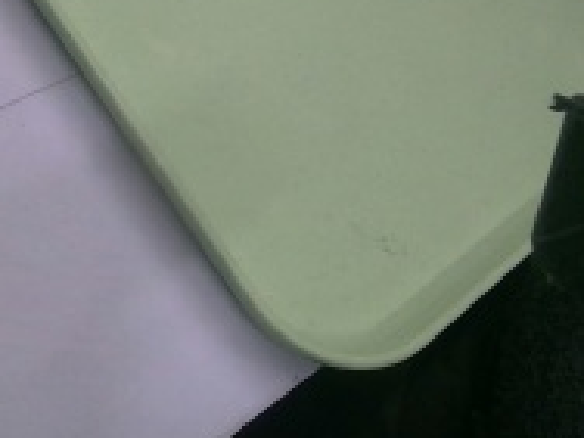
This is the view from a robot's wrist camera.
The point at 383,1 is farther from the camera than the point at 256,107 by 4cm.
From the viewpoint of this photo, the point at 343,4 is 24cm away.
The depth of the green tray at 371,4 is 24cm.
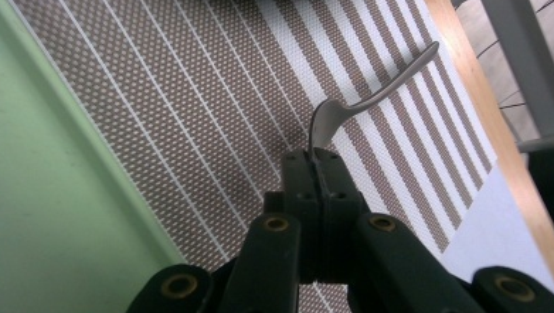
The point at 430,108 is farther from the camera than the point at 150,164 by 10cm.
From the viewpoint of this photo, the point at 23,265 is 8cm away.
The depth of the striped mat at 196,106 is 12cm.
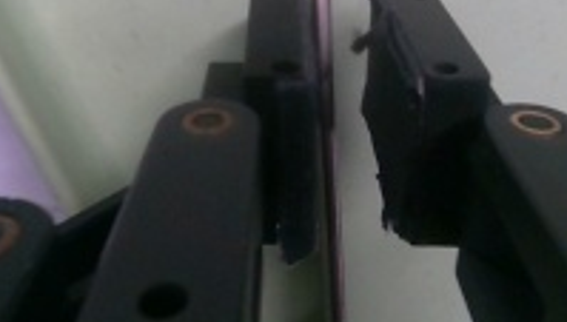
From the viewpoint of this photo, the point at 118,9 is 10cm away.
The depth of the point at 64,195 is 10cm.
